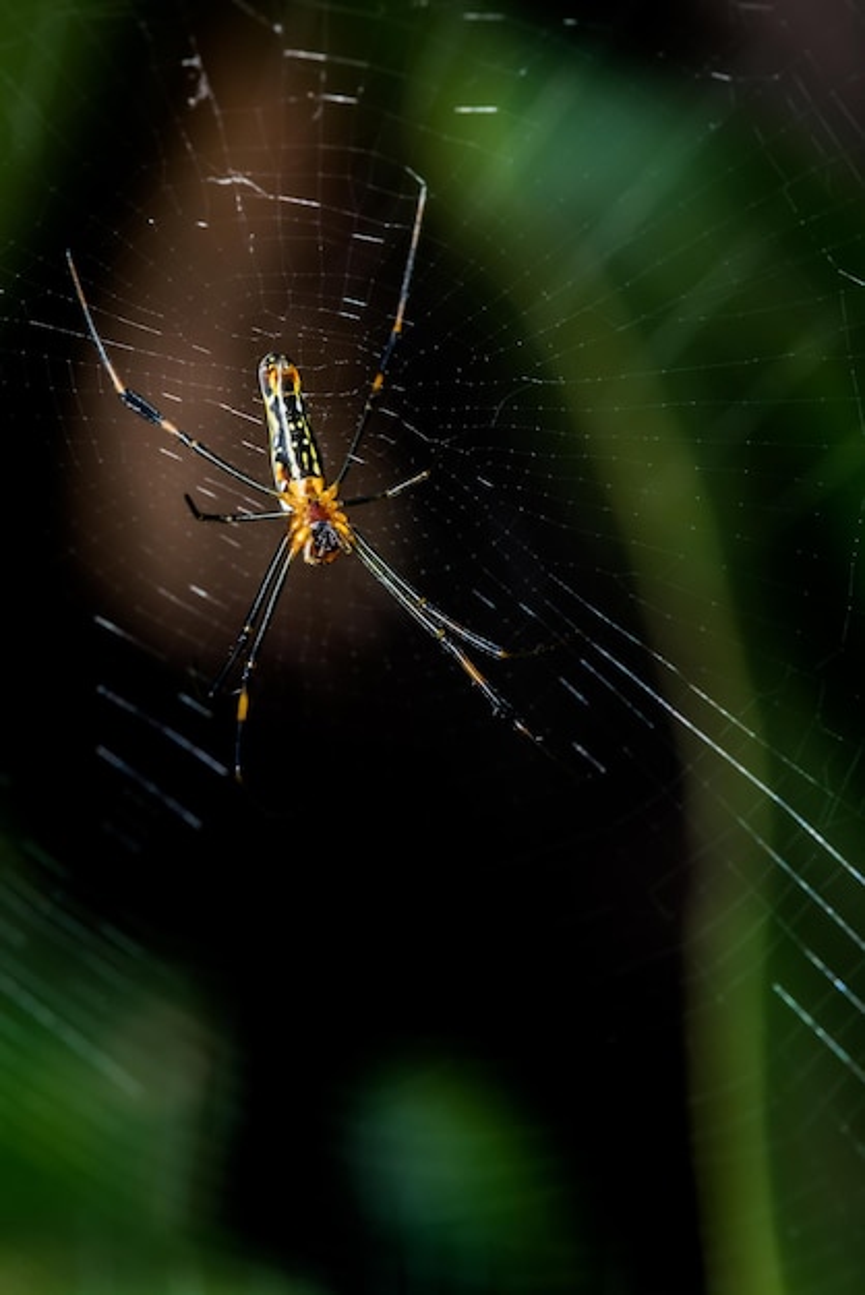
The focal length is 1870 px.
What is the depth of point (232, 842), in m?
0.31
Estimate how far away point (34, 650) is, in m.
0.30
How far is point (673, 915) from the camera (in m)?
0.29
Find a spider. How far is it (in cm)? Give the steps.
Pixel: (311, 507)
Opposite edges: (67, 251), (539, 743)
Apparent size = sqrt((539 - 67)**2 + (743 - 251)**2) = 682 px
Real size ~ 11.3 cm
Distance from the camera = focal length * real size / apparent size = 1870 * 11.3 / 682 = 31.0 cm
